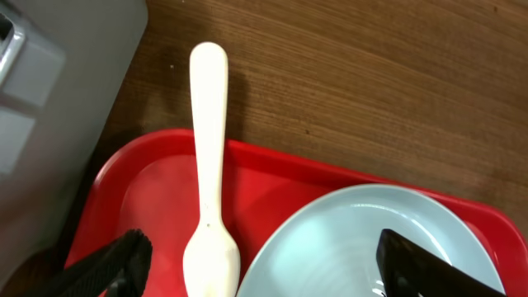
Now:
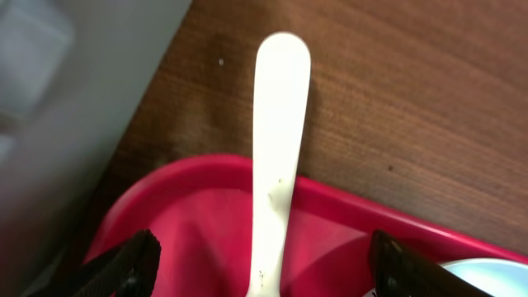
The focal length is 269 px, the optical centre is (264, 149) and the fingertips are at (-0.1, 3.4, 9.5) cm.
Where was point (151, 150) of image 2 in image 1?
[127, 134]
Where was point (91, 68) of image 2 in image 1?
[78, 78]
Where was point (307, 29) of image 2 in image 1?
[235, 36]
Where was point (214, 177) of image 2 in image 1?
[171, 146]
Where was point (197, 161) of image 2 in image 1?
[156, 134]
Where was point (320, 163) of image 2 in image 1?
[253, 133]
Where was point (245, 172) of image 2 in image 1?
[191, 140]
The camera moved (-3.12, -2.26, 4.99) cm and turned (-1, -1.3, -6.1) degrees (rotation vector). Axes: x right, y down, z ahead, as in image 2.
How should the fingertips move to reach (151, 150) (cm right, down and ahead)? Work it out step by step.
Same point in image 1: (127, 134)
Lens distortion: small
With the camera's turn undone = (127, 134) rotated by (1, 1.3, 6.1) degrees = (137, 115)
Parallax in y = 115 − 150 = -35 px
Pixels from centre = 115 − 149 = -34 px
Depth = (focal length × move down − pixels from centre × move ahead) / parallax = (269 × (-2.26) − (-34) × 4.99) / (-35) = (-607.94 − (-169.66)) / (-35) = -438.28 / (-35) = 12.5 cm
Right of the camera = (x − centre x) × depth / focal length = (151 − 264) × 12.5 / 269 = -5.3 cm
Down from the camera = (y − centre y) × depth / focal length = (150 − 149) × 12.5 / 269 = 0.0 cm
From the fingertips = (right, down, depth) − fingertips = (-5.3, 0.0, 12.5) − (-0.1, 3.4, 9.5) = (-5.2, -3.4, 3.0) cm
Is that point where the fingertips would close? no
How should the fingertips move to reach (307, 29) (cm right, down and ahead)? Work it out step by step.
Same point in image 1: (235, 36)
Lens distortion: small
With the camera's turn undone = (235, 36) rotated by (1, 1.3, 6.1) degrees = (253, 28)
Parallax in x = 253 − 307 = -54 px
Pixels from centre = 253 − 264 = -11 px
Depth = (focal length × move right − pixels from centre × move ahead) / parallax = (269 × (-3.12) − (-11) × 4.99) / (-54) = (-839.28 − (-54.89)) / (-54) = -784.39 / (-54) = 14.5 cm
Right of the camera = (x − centre x) × depth / focal length = (307 − 264) × 14.5 / 269 = 2.3 cm
Down from the camera = (y − centre y) × depth / focal length = (29 − 149) × 14.5 / 269 = -6.5 cm
From the fingertips = (right, down, depth) − fingertips = (2.3, -6.5, 14.5) − (-0.1, 3.4, 9.5) = (2.4, -9.9, 5.0) cm
Is that point where the fingertips would close? no
